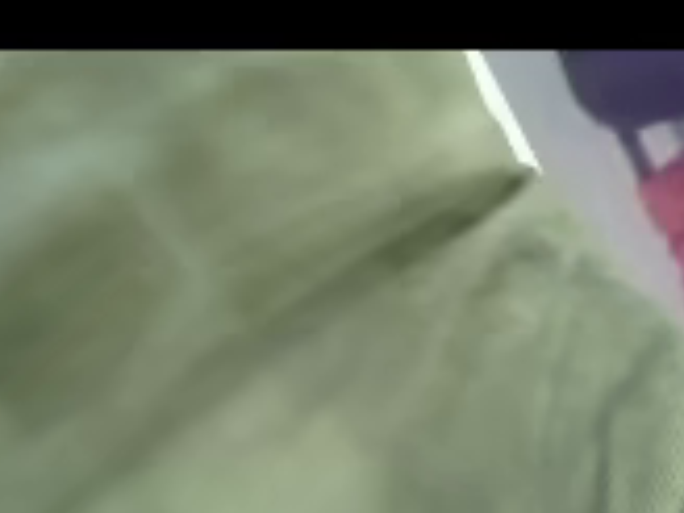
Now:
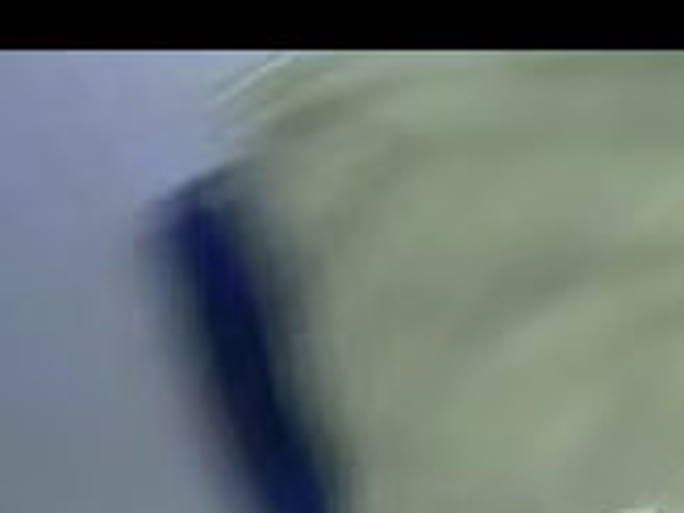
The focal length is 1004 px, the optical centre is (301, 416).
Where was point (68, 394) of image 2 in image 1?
out of view
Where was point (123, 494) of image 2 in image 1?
out of view
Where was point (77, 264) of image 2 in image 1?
out of view
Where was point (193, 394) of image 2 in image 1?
out of view
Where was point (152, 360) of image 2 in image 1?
out of view
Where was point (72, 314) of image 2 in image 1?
out of view
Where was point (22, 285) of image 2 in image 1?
out of view
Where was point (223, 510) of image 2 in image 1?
out of view
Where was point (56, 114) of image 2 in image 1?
out of view
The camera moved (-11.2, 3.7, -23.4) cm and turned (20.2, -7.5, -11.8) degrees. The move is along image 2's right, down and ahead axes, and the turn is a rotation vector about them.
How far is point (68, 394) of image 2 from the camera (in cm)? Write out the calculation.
Same point in image 1: out of view, so can't triangulate
Estimated depth ≈ 45.1 cm
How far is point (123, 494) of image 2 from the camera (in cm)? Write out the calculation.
Same point in image 1: out of view, so can't triangulate
Estimated depth ≈ 44.7 cm
